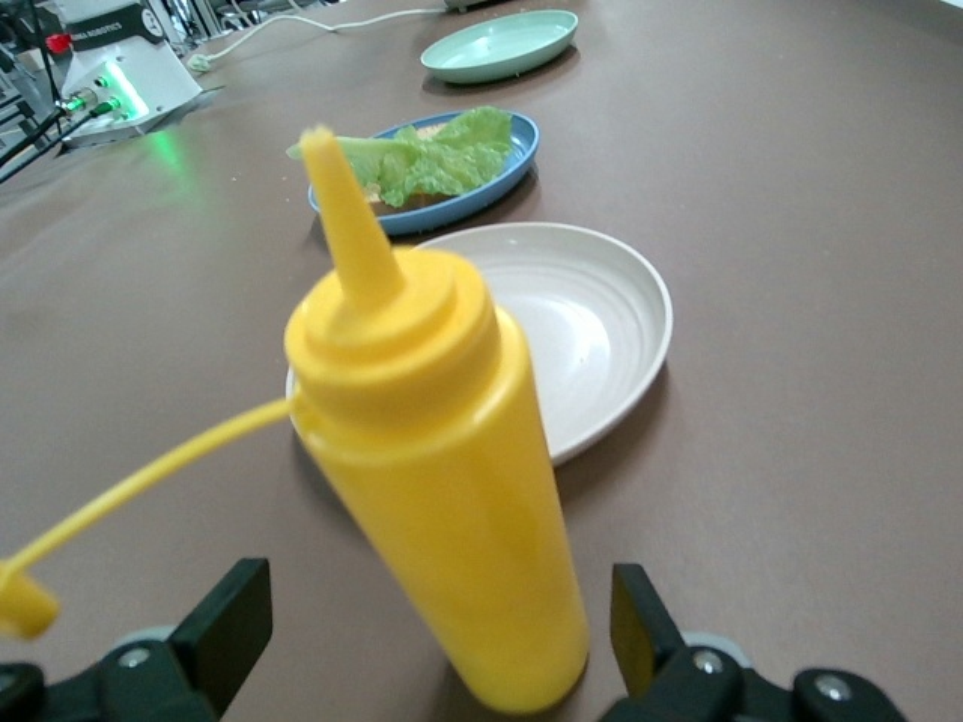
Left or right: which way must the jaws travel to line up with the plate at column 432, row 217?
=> Left
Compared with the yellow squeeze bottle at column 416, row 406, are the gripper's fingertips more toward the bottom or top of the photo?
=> Bottom
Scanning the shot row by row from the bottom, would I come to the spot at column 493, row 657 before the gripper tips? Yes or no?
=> Yes
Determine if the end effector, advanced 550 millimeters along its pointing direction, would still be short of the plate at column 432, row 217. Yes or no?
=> No
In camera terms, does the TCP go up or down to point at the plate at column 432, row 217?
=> Up
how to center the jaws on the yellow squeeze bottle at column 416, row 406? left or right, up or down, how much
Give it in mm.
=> 1 millimeter to the left / 61 millimeters up
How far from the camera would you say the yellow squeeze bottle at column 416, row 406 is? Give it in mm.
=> Roughly 91 millimeters
